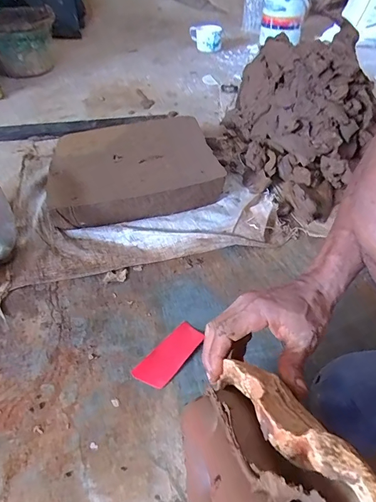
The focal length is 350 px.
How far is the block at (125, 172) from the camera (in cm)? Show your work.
Opposite edges: (46, 203), (226, 172)
True size ≈ 39.7 cm
Size in the image = √((226 − 46)² + (203 − 172)²) = 183 px
Depth = focal length × true size ÷ size in the image = 350 × 39.7 ÷ 183 = 75.9 cm
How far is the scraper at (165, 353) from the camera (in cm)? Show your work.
Opposite edges: (143, 382), (198, 330)
True size ≈ 11.0 cm
Size in the image = √((198 − 143)² + (382 − 330)²) = 76 px
Depth = focal length × true size ÷ size in the image = 350 × 11.0 ÷ 76 = 50.7 cm
